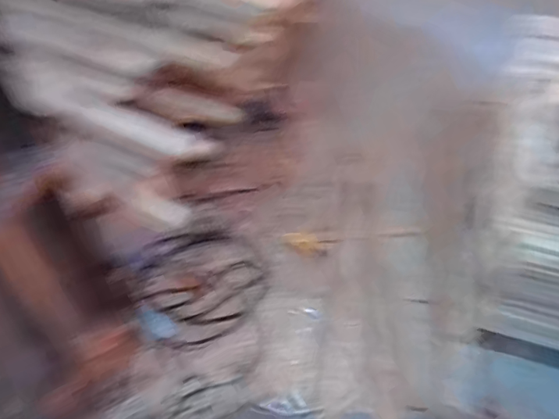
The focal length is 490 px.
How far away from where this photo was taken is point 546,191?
1226mm

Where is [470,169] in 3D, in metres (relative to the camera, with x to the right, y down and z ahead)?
(0.622, -0.131, 1.584)

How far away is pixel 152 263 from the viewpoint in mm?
1499

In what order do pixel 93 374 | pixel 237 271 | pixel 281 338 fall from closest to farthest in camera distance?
1. pixel 93 374
2. pixel 281 338
3. pixel 237 271

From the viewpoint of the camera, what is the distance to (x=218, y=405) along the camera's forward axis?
1.301 metres

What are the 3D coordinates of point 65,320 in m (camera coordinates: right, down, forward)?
(-0.529, 0.273, 1.200)

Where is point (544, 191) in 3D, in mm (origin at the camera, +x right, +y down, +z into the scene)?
(672, -45, 1232)

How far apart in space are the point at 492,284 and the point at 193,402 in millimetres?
867

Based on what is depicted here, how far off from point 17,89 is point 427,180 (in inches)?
54.50

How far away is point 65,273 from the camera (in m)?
1.174

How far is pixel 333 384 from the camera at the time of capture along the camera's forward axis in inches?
53.21

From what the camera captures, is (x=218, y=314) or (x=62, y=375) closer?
(x=62, y=375)

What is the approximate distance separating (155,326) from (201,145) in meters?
0.526

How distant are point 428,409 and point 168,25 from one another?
1242 millimetres

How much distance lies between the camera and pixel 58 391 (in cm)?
119.6

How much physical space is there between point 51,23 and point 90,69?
0.454 feet

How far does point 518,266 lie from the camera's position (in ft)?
3.986

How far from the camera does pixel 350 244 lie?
5.247 feet

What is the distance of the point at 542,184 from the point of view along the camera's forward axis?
1.227 meters

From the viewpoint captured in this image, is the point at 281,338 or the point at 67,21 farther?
the point at 281,338

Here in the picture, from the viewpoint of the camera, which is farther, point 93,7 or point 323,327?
point 323,327

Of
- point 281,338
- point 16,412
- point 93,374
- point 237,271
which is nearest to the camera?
point 16,412

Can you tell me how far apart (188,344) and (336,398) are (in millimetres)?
436
